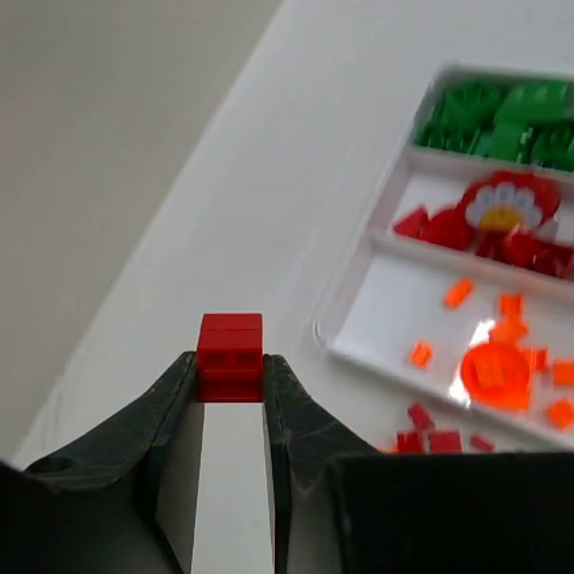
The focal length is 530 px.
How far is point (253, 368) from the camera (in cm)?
12.9
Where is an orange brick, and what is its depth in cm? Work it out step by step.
Position in the image: (458, 293)
Edge pixels: (446, 306), (471, 281)
Size in the image = √((471 - 446)² + (306 - 281)²) = 35 px
Real size ≈ 2.7 cm
Depth = focal length · real size / size in the image = 530 · 2.7 / 35 = 40.9 cm
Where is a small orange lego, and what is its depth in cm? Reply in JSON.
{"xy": [561, 411], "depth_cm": 35.3}
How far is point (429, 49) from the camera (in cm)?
52.2
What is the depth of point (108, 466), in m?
0.07
